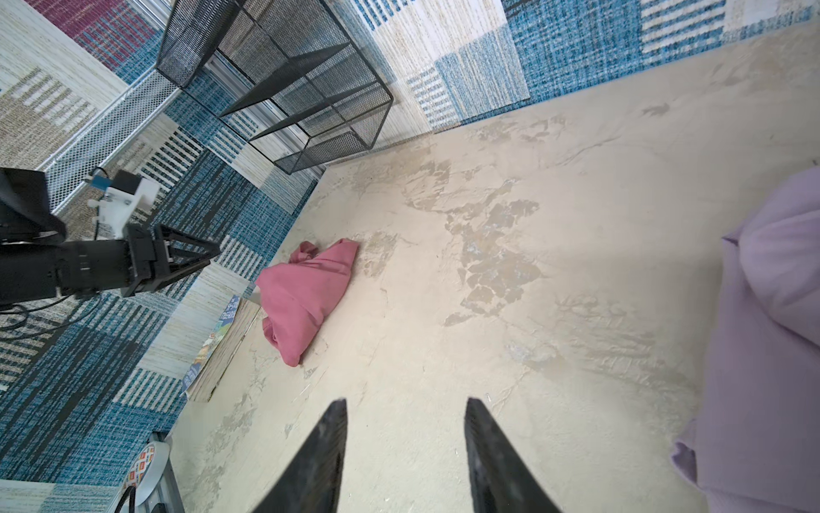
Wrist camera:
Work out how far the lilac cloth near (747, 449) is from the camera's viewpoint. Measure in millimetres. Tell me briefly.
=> Maybe 134 mm.
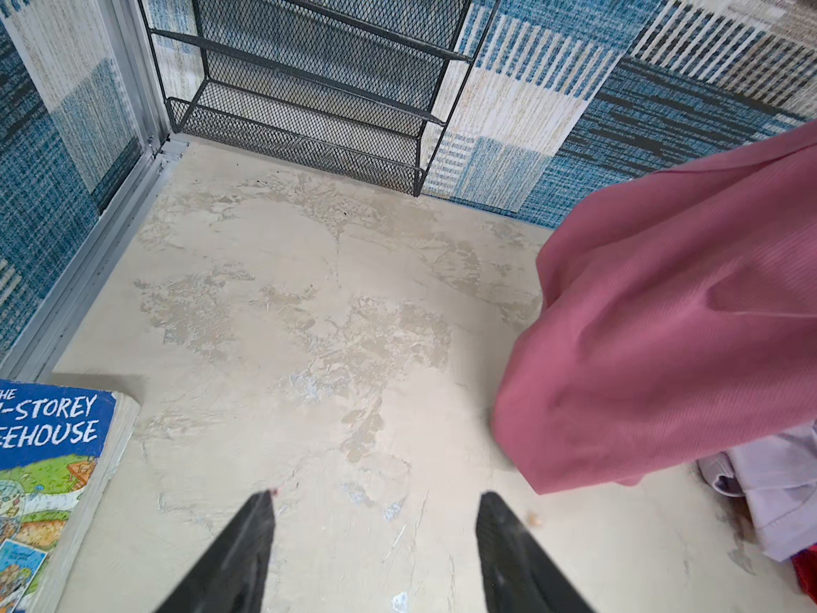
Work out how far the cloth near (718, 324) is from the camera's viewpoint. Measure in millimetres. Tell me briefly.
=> Maybe 232 mm.
